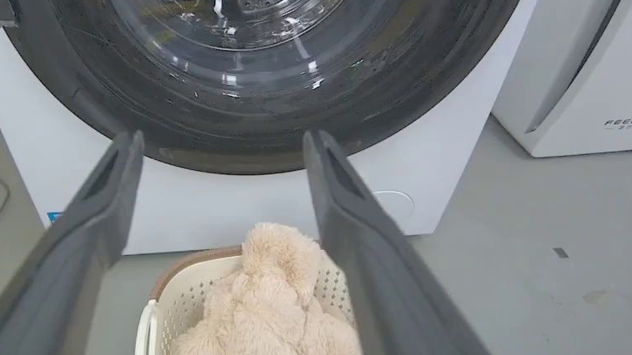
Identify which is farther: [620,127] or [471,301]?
[620,127]

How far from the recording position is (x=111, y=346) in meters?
0.556

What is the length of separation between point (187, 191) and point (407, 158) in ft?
1.000

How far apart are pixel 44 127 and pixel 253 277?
305 mm

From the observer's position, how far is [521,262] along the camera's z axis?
75.9cm

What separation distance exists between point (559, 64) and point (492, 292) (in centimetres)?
44.3

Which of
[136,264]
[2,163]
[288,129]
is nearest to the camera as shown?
[288,129]

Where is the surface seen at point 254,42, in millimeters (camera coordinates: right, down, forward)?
(-70, -154, 451)

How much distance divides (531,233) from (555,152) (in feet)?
0.760

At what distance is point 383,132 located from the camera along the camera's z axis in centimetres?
48.3

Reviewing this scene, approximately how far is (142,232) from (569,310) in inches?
25.52

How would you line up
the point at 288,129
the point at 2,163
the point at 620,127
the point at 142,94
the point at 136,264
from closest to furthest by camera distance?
the point at 142,94 < the point at 288,129 < the point at 136,264 < the point at 2,163 < the point at 620,127

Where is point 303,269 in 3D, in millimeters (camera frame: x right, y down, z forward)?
(-19, 107, 505)

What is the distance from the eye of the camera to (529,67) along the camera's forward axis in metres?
0.897

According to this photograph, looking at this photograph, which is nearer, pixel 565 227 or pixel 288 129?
pixel 288 129

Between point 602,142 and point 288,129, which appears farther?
point 602,142

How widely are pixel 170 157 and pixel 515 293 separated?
570mm

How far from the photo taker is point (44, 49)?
0.335 metres

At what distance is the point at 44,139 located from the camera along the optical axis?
43.8cm

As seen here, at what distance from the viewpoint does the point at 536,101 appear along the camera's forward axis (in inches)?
35.32

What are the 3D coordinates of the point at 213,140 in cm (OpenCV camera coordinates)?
(-11.8, -4.1, 45.6)

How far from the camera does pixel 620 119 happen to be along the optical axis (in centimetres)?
88.8

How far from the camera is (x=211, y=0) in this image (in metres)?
0.409
